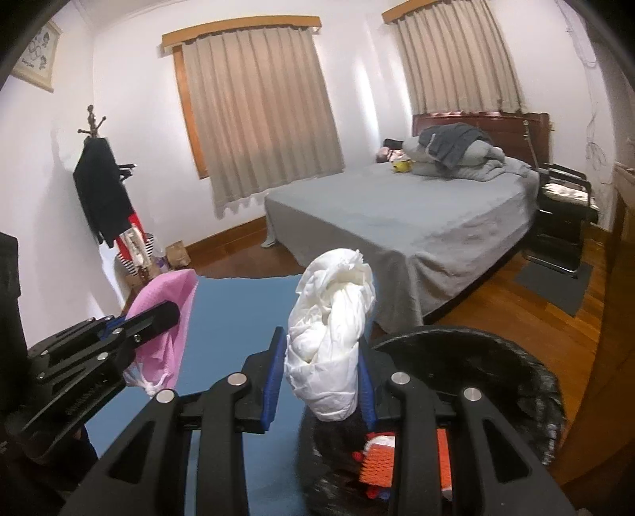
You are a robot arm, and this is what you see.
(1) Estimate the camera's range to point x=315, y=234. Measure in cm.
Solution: 134.6 cm
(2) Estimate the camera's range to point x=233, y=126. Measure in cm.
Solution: 210.3 cm
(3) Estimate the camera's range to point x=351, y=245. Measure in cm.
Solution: 100.7 cm
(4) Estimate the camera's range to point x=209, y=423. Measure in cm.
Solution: 6.0 cm
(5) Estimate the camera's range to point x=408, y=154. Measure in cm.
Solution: 174.8 cm
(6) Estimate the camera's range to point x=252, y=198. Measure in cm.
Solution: 255.0 cm
